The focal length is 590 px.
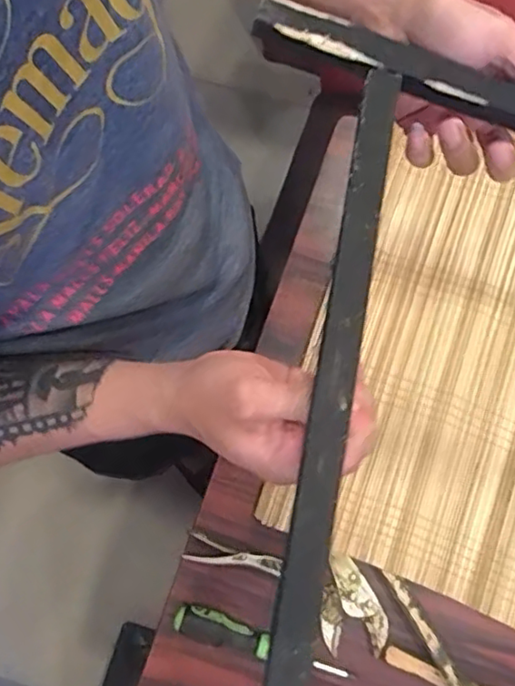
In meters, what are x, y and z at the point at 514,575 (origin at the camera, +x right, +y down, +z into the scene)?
(0.269, 0.243, 0.607)

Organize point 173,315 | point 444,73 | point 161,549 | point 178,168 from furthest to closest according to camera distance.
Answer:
point 161,549
point 173,315
point 178,168
point 444,73

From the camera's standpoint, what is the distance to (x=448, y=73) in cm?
32.1

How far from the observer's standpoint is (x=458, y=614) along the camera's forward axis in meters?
0.600

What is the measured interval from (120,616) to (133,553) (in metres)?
0.134

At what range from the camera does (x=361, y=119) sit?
30.7 centimetres

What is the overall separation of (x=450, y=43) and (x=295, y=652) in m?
0.319

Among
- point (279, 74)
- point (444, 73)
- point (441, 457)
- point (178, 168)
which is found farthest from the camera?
point (279, 74)

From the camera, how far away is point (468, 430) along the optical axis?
637 mm

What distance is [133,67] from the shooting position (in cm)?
30.1

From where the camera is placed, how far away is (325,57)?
0.319 meters

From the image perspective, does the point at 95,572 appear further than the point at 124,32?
Yes

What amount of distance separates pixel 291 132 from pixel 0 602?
1.328 meters

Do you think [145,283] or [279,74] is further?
[279,74]

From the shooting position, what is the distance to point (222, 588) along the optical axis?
636 millimetres

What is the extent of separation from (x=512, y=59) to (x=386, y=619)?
1.728 feet

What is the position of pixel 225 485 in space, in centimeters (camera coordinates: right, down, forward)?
(-3.5, 15.9, 65.5)

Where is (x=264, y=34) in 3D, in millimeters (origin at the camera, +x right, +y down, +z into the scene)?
(4, -168, 316)

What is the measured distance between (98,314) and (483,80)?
27.8 cm

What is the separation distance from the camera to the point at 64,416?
0.361 meters

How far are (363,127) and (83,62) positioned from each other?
14.2cm

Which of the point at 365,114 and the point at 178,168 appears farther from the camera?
the point at 178,168

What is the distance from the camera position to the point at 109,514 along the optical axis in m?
1.367
